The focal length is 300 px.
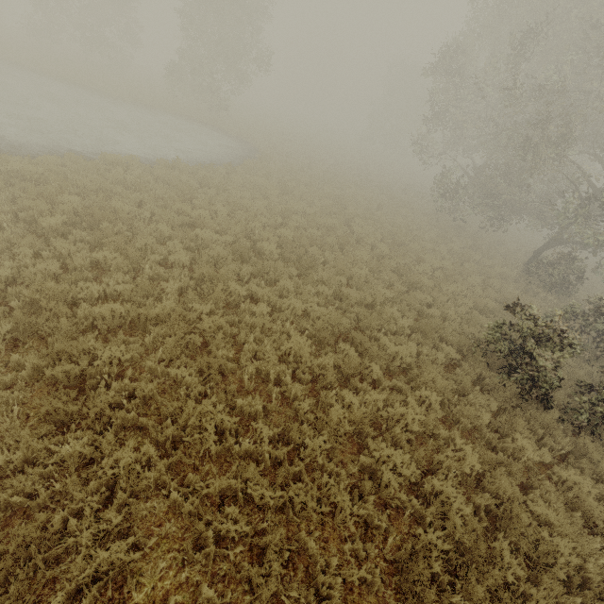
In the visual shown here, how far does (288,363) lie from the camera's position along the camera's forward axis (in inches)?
257

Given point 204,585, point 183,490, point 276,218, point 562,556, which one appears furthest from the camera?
point 276,218

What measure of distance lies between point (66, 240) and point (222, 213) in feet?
16.4

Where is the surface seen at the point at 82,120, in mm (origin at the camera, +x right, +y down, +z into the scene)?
(-12306, -10189, 16938)

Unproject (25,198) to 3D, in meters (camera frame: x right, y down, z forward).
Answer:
(-7.46, -2.79, 8.16)

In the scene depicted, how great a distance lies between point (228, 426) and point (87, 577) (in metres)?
2.18

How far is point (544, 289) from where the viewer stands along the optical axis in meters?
16.1

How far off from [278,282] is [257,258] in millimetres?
1411

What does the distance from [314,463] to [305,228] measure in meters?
10.1

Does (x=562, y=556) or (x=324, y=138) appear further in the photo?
(x=324, y=138)

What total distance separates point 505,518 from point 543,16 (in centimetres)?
2449

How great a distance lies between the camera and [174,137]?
19969 mm

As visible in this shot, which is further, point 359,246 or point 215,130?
point 215,130

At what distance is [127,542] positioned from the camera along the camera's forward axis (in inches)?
130

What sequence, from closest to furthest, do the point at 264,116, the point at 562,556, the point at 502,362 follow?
1. the point at 562,556
2. the point at 502,362
3. the point at 264,116

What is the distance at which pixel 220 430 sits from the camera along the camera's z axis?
508 centimetres

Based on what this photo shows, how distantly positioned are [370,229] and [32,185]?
12849 mm

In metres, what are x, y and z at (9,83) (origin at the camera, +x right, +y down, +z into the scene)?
(-17.64, -13.19, 18.23)

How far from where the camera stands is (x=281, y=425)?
5.29 meters

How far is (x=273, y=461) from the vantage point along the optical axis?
489 cm

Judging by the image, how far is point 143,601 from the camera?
334 centimetres

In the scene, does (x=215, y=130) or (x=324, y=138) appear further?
(x=324, y=138)
